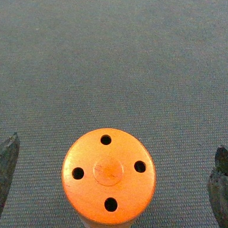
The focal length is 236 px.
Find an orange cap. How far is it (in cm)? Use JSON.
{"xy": [108, 176], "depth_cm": 10.7}
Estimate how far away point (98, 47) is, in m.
0.28
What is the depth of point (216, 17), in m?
0.31
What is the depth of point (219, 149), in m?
0.10
